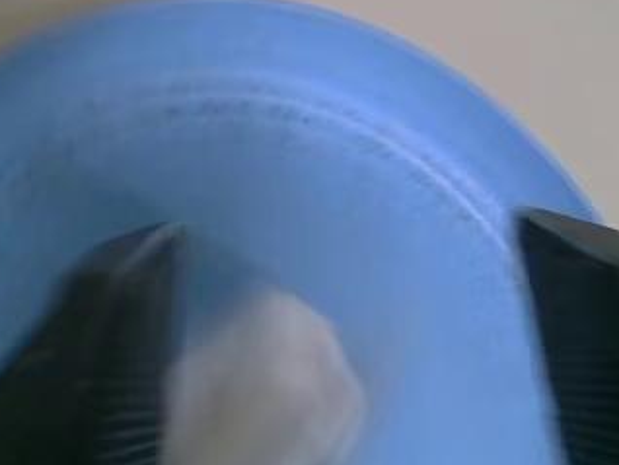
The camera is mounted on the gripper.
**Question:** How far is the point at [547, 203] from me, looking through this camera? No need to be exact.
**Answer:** around 22 centimetres

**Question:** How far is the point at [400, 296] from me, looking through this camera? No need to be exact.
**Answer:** around 20 centimetres

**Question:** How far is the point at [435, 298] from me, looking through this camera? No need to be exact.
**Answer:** around 20 centimetres

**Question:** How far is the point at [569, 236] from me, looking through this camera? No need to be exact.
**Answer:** around 9 centimetres

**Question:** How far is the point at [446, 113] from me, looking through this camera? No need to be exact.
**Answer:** around 21 centimetres

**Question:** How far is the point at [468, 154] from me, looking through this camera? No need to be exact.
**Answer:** around 21 centimetres

